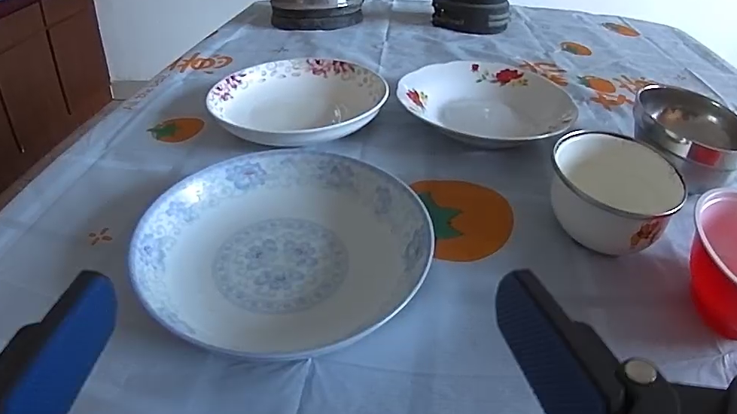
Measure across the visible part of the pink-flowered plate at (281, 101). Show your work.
Physical span ≈ 17.4 cm
Edge pixels: (209, 112), (387, 92)
Apparent span = √((387 − 209)² + (112 − 92)²) = 179 px
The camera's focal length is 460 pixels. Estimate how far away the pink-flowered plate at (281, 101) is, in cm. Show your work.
Depth = focal length × physical span ÷ apparent span = 460 × 17.4 ÷ 179 = 44.7 cm
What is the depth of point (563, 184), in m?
0.261
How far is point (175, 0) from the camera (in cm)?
224.1
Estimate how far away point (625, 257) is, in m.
0.251
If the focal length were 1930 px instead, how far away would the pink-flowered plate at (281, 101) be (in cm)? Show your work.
Depth = focal length × physical span ÷ apparent span = 1930 × 17.4 ÷ 179 = 187.6 cm
